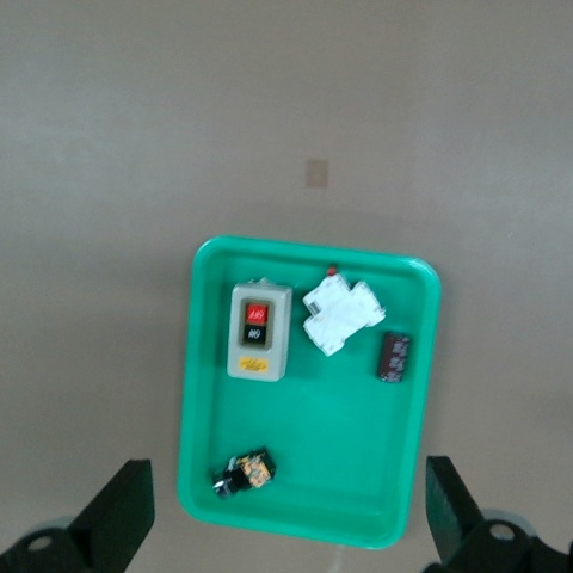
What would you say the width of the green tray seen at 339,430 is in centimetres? Around 26.3 centimeters across.
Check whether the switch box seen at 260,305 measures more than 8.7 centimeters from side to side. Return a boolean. false
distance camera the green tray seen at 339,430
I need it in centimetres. Roughly 53.3 centimeters from the viewpoint.
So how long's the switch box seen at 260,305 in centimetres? Estimated 10.3 centimeters.
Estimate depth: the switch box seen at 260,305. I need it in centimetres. About 47.0 centimeters from the camera.
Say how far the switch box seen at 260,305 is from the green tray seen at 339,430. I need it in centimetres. They're about 18.0 centimeters apart.
